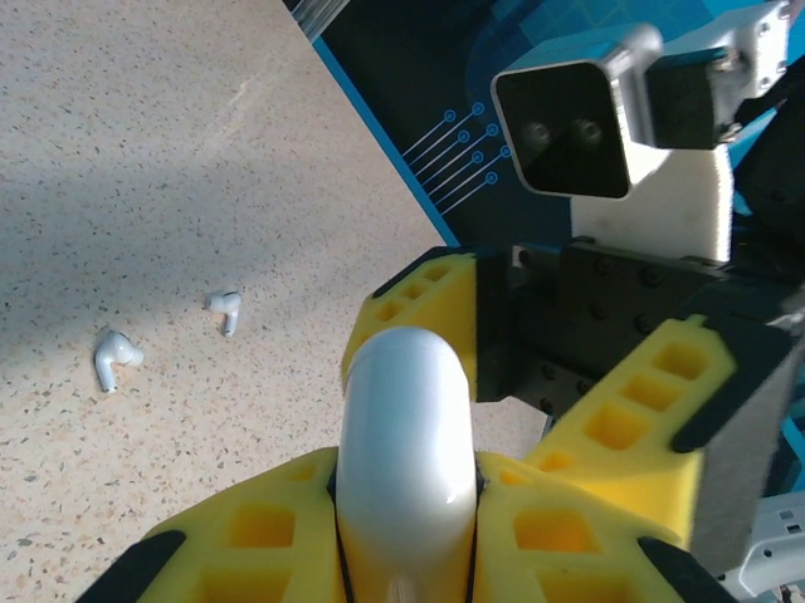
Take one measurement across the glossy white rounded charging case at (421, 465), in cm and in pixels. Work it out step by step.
Real span ≈ 2.0 cm
Edges: (336, 465), (476, 465)
Span in pixels = 476 - 336 = 140 px
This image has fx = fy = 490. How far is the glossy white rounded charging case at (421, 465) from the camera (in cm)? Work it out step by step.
Depth = focal length · real span / span in pixels = 490 · 2.0 / 140 = 7.0 cm
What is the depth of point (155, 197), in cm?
34.9
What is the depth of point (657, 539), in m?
0.061
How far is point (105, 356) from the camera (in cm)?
26.1
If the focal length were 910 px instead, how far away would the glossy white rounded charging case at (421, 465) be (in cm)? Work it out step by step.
Depth = focal length · real span / span in pixels = 910 · 2.0 / 140 = 13.0 cm
